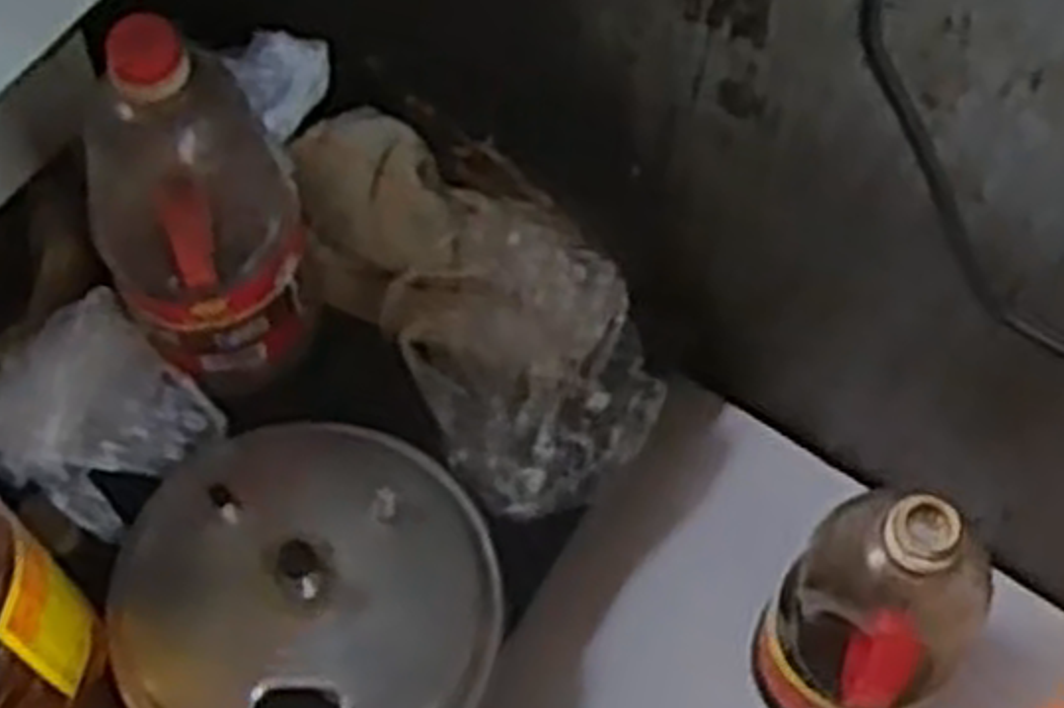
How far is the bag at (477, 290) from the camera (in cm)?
94.9
